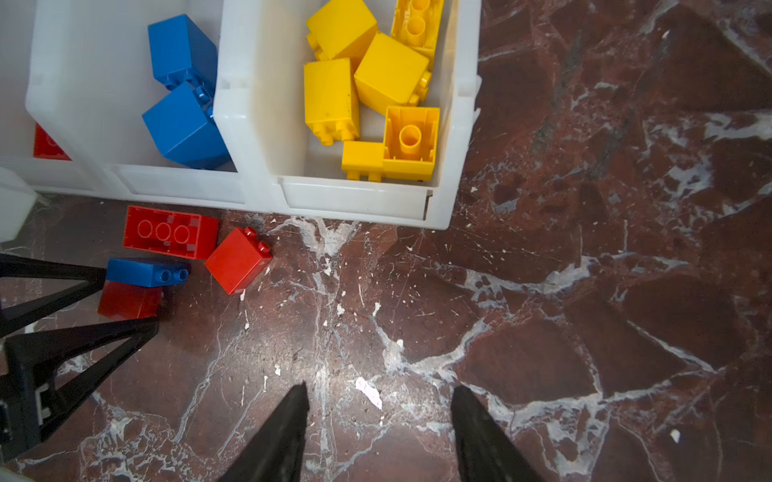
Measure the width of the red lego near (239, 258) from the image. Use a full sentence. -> Side to side, the width of the red lego near (239, 258) is about 1.6 inches.
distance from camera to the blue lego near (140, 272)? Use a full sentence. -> The distance between the lens and the blue lego near (140, 272) is 7.8 inches.
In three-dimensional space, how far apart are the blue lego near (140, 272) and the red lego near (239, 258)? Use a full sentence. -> Measured point to point, the blue lego near (140, 272) and the red lego near (239, 258) are 2.8 inches apart.
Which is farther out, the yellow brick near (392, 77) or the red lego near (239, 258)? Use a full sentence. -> In this photo, of the yellow brick near (392, 77) and the red lego near (239, 258), the more distant one is the red lego.
